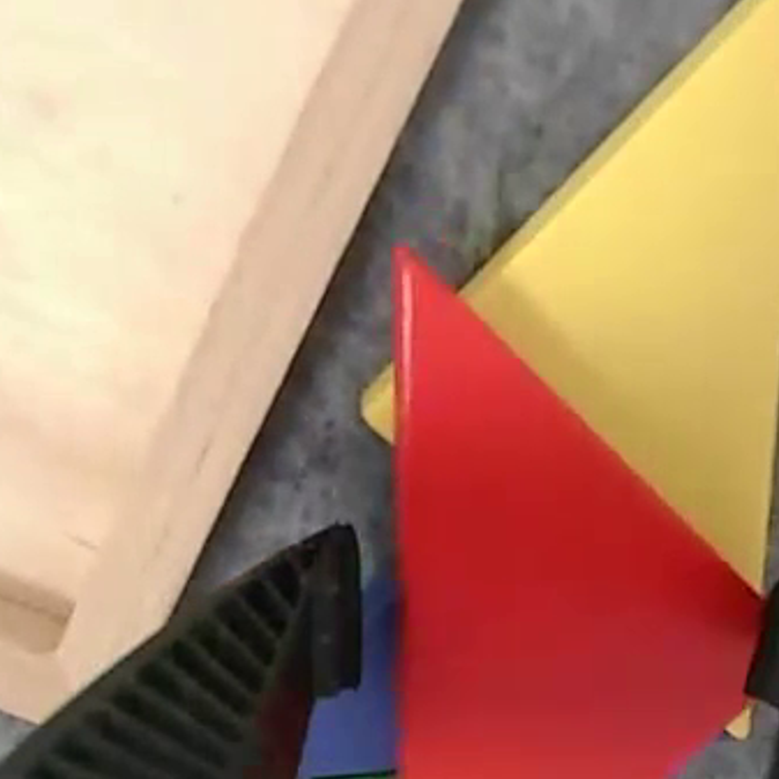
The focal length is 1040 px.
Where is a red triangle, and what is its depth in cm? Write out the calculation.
Location: (581, 636)
Opposite edges: (404, 600), (755, 596)
Apparent size = sqrt((755 - 404)^2 + (600 - 596)^2) = 351 px
Actual size: about 4.2 cm
Depth = focal length * actual size / apparent size = 1040 * 4.2 / 351 = 12.4 cm
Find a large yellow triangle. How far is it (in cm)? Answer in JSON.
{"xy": [643, 290], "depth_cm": 12.1}
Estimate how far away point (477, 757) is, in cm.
12.8
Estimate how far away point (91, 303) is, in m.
0.125
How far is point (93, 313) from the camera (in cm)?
12.5
